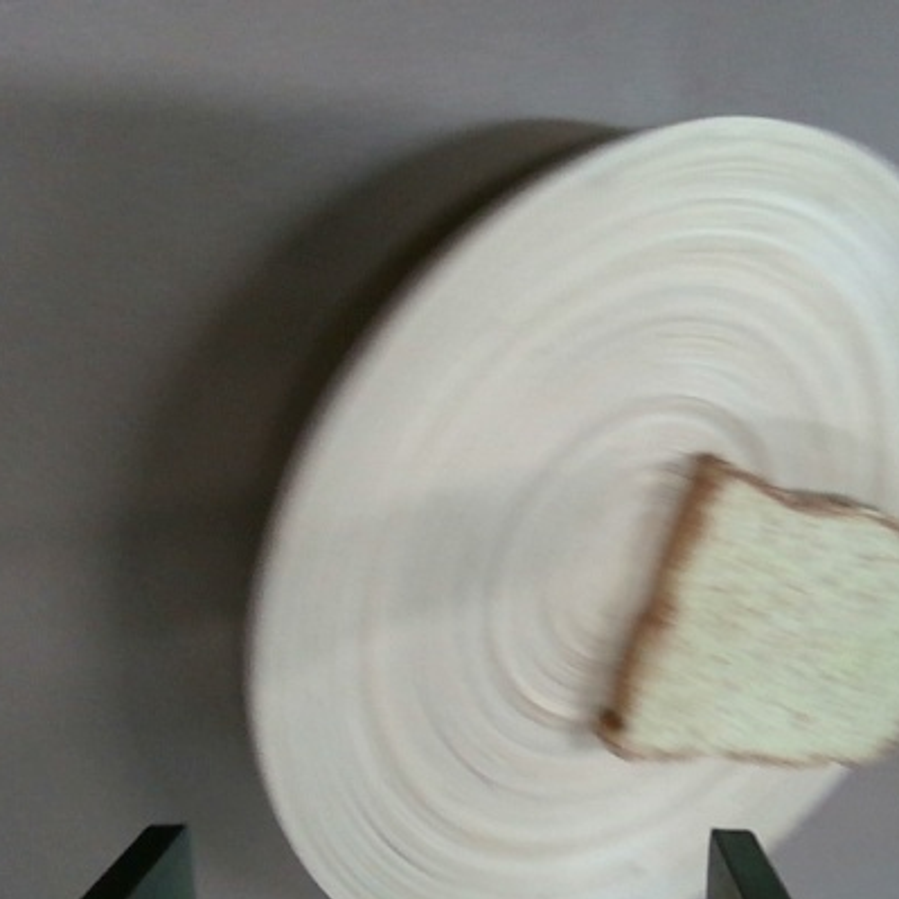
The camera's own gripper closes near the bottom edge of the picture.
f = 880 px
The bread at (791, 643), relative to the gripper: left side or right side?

The lateral correction needed for the bread at (791, 643) is to the right.

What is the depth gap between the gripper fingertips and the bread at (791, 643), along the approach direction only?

Moving straight along its axis, the tool tip reaches the level of the bread at (791, 643) after 18.2 cm.

